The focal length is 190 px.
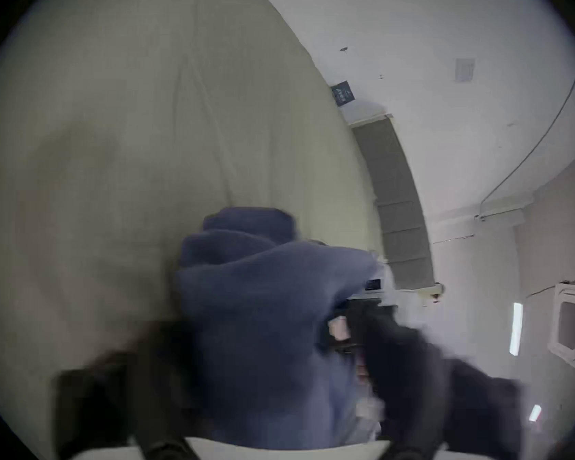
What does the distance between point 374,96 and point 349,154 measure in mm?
896

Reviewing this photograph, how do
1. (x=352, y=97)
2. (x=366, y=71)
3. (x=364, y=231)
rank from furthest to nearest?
(x=352, y=97), (x=366, y=71), (x=364, y=231)

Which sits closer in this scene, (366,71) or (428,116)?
(366,71)

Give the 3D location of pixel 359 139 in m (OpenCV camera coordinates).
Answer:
(0.450, -0.569, 1.083)

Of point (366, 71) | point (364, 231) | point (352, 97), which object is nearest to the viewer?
point (364, 231)

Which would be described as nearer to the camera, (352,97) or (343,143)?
(343,143)

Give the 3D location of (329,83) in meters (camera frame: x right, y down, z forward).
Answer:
(0.264, -0.937, 0.988)

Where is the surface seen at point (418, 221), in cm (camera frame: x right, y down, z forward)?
(72.0, -4.8, 91.2)

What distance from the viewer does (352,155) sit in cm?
72.4

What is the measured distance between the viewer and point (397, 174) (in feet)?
3.173

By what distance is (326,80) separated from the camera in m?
0.960

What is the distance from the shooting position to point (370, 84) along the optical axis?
981mm

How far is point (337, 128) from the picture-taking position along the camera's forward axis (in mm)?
621

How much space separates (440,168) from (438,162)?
2.09 inches

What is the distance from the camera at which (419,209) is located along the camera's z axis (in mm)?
915

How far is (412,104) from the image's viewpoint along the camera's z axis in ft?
3.673

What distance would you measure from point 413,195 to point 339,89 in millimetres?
823

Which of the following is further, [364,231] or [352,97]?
[352,97]

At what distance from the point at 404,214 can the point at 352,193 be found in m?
0.609

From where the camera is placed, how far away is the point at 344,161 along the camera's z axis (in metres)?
0.541

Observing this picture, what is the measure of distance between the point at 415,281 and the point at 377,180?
613mm

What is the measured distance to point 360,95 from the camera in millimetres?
1097

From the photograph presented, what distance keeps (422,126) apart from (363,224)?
1556 millimetres
